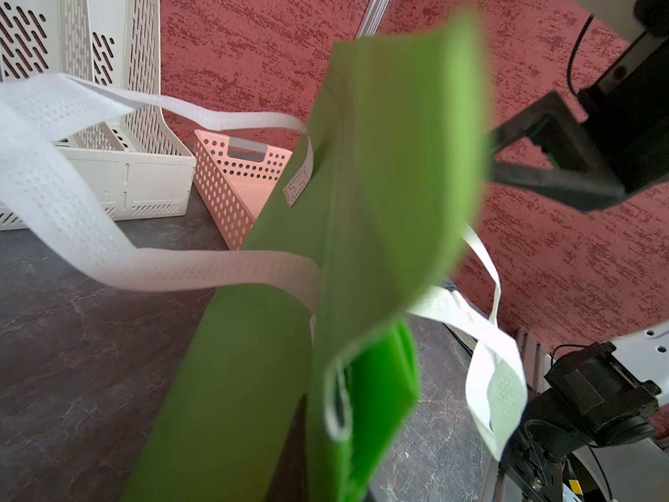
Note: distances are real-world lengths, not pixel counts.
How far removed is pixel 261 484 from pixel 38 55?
0.590m

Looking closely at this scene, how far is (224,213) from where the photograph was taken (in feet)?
1.310

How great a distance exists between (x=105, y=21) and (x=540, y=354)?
38.74 inches

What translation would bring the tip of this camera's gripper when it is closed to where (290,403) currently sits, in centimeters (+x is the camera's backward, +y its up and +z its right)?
(-1.4, -0.6, -1.2)

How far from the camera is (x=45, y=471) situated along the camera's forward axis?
169 millimetres

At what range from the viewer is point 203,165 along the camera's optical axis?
44.0 centimetres

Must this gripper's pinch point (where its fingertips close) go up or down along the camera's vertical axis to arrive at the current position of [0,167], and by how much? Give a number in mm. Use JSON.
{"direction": "up", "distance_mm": 74}

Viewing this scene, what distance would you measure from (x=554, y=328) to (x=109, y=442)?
2.610ft

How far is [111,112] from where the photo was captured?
0.374ft

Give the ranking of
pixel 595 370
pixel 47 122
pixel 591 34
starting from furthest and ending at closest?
1. pixel 591 34
2. pixel 595 370
3. pixel 47 122

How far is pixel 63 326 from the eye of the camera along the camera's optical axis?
0.231 meters

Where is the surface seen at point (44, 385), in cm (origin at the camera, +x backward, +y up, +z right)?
(-19.8, -9.4, -21.8)

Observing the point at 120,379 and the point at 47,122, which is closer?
the point at 47,122

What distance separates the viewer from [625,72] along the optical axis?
163mm

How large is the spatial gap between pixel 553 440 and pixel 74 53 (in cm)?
80.0

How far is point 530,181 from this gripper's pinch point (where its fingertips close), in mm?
143

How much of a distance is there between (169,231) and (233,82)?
0.399 m

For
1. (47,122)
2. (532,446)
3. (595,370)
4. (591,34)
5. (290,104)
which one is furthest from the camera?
(290,104)

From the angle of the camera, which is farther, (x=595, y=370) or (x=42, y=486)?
(x=595, y=370)

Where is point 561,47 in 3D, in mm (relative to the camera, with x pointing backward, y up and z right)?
(-575, 373, 441)

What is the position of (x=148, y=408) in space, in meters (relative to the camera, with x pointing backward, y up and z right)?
(-0.220, -0.120, -0.152)

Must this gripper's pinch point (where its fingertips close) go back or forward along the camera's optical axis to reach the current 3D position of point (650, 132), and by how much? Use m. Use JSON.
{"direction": "forward", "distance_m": 0.063}

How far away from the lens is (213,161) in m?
0.412

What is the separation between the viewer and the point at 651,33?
0.508 feet

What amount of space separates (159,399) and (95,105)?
21.6 centimetres

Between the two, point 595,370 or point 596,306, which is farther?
point 596,306

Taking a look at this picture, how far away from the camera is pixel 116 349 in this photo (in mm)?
239
